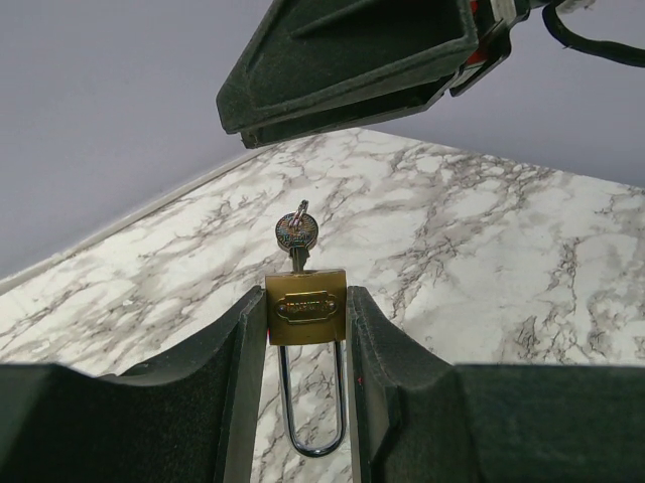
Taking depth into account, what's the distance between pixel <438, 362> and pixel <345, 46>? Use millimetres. 98 mm.
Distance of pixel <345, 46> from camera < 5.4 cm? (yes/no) No.
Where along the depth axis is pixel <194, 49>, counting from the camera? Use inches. 23.0 in.
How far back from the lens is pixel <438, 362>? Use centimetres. 7.8 cm.
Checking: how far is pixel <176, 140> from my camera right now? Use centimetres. 61.7 cm.
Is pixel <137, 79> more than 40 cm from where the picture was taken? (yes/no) Yes.
